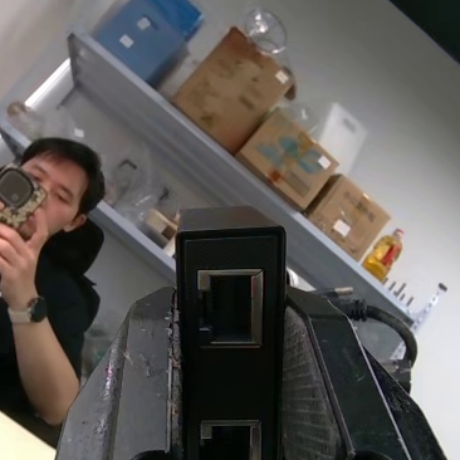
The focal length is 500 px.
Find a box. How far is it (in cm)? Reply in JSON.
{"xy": [282, 155], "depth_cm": 147.2}
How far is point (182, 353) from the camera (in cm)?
9.1
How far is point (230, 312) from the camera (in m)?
0.091
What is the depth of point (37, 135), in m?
1.494
